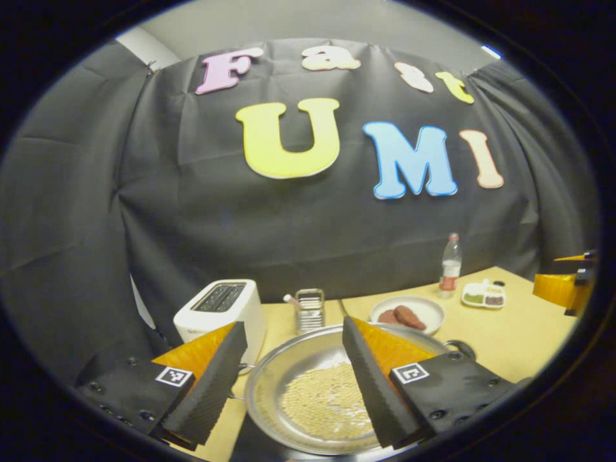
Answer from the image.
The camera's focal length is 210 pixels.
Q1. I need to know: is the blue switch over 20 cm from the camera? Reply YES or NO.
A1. Not in the image.

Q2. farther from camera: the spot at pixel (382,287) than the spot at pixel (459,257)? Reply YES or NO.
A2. YES.

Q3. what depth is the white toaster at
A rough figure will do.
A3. 35 cm.

